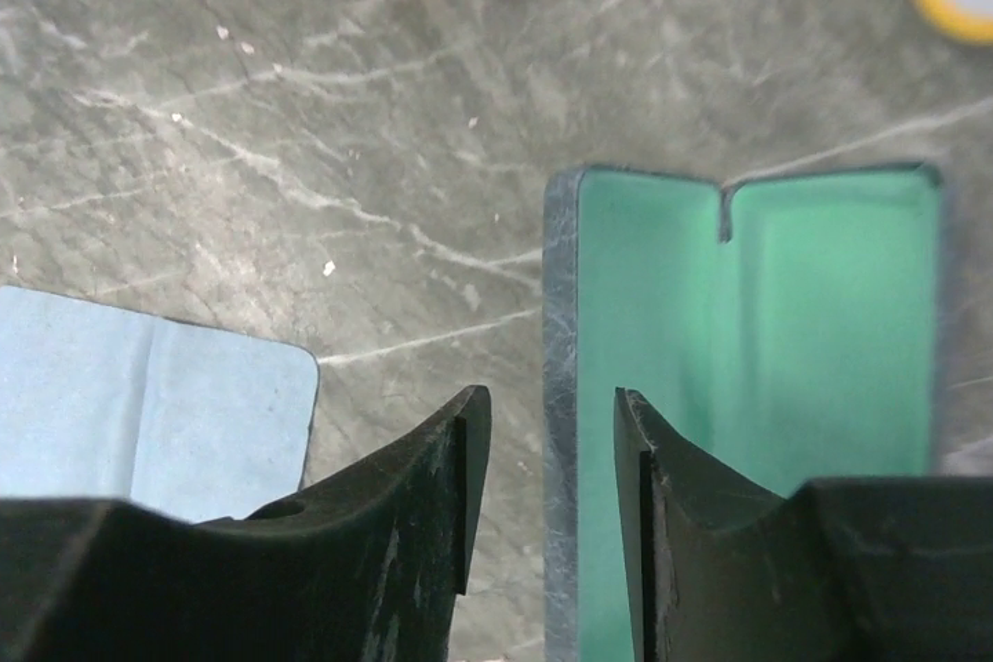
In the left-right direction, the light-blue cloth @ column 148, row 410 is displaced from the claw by 16.0 centimeters to the left.
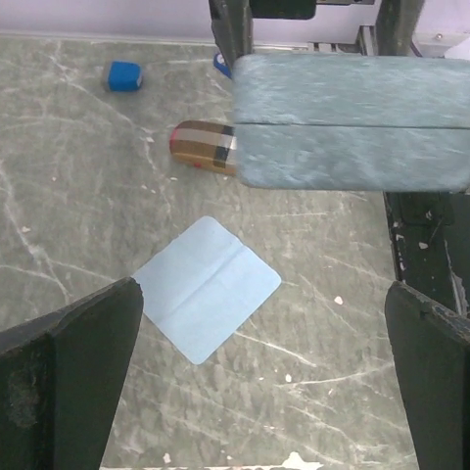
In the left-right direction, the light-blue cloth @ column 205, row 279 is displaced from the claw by 8.1 centimeters to the left.
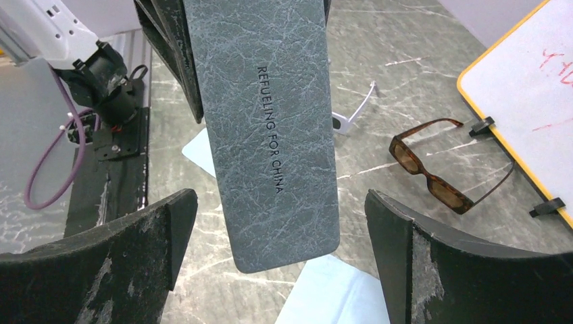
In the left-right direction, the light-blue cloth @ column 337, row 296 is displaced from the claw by 6.4 centimeters to the right.
